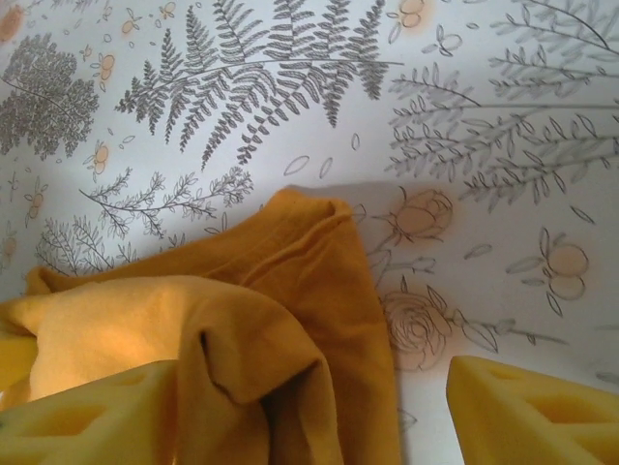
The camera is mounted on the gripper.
| camera range to the surface at x=590, y=349 | 11 cm |
| farther target (the surface at x=19, y=309, the surface at x=436, y=402) | the surface at x=19, y=309 |
| depth diff the surface at x=466, y=124 - the surface at x=453, y=412 | 4 cm |
| the surface at x=455, y=30 depth estimate | 14 cm |
| measured depth of the surface at x=44, y=52 | 26 cm |
| true distance the surface at x=436, y=402 to the surface at x=466, y=124 | 9 cm |
